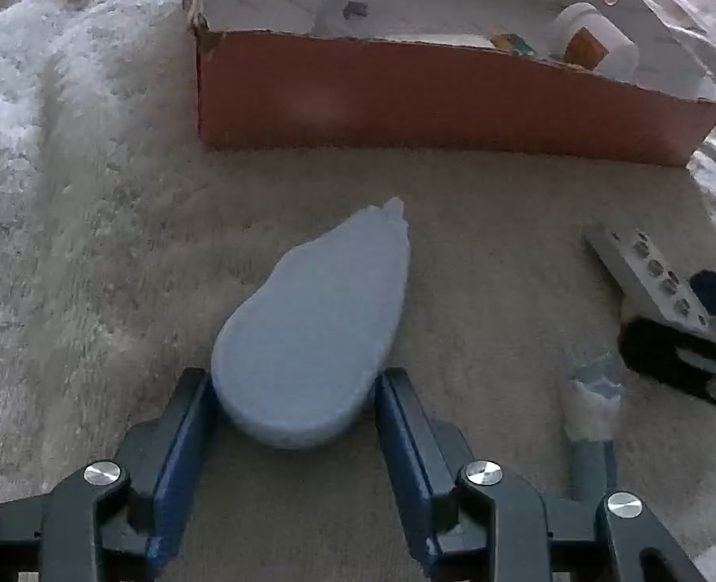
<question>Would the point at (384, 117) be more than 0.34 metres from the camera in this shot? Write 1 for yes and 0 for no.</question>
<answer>0</answer>
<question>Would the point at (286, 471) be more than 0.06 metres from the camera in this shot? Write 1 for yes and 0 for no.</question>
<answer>1</answer>
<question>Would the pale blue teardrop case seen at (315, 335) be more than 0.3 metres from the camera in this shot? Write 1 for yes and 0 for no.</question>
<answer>0</answer>
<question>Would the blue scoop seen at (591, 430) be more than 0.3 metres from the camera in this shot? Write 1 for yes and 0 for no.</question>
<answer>0</answer>
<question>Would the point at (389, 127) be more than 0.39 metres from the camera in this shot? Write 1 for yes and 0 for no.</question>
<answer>0</answer>
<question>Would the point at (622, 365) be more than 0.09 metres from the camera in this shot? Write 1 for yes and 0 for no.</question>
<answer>1</answer>
